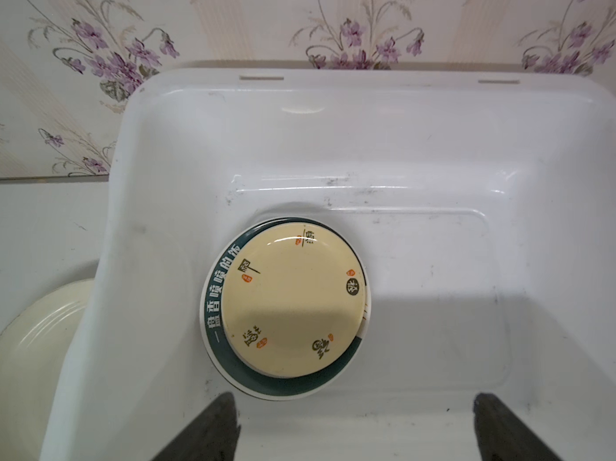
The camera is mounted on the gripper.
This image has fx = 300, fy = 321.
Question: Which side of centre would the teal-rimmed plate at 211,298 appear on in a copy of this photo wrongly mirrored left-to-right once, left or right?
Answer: right

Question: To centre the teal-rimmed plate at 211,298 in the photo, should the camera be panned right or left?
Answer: left

